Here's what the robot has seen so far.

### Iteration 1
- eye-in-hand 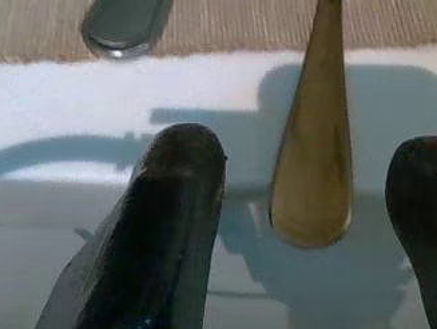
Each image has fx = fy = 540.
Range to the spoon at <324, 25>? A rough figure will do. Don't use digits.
Fourteen centimetres.

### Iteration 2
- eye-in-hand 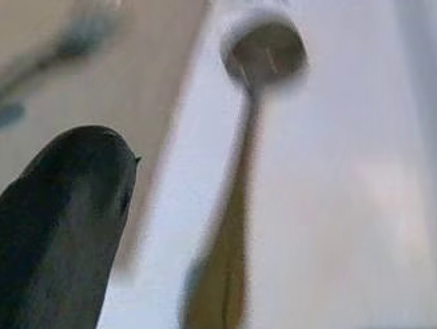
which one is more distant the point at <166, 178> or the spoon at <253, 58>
The spoon at <253, 58>.
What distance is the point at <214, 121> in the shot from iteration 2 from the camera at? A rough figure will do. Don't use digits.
Twenty-four centimetres.
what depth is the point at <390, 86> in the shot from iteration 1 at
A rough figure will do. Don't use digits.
Fourteen centimetres.
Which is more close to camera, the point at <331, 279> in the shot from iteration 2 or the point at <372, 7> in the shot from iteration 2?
The point at <331, 279> in the shot from iteration 2.
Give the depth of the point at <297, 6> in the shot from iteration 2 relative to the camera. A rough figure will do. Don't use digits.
Thirty-three centimetres.
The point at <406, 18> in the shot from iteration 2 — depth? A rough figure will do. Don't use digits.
Twenty-eight centimetres.
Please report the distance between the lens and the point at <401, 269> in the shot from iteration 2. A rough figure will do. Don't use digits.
Seventeen centimetres.
